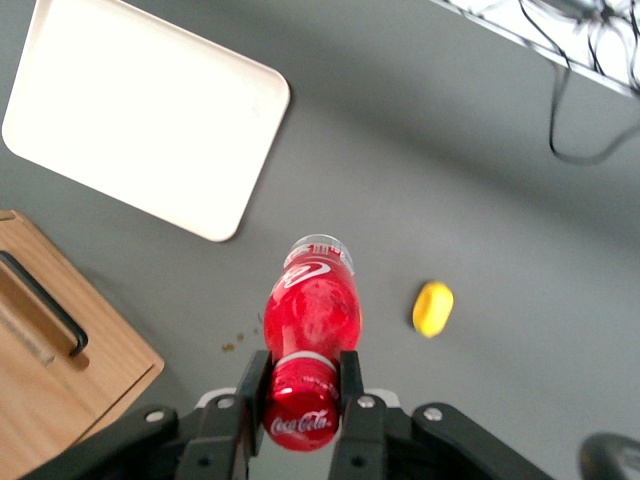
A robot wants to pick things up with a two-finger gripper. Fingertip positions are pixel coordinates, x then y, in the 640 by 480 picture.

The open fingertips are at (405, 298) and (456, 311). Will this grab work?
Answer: Yes

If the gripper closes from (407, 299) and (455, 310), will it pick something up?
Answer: Yes

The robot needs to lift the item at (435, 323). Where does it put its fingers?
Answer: [[405, 295], [456, 316]]

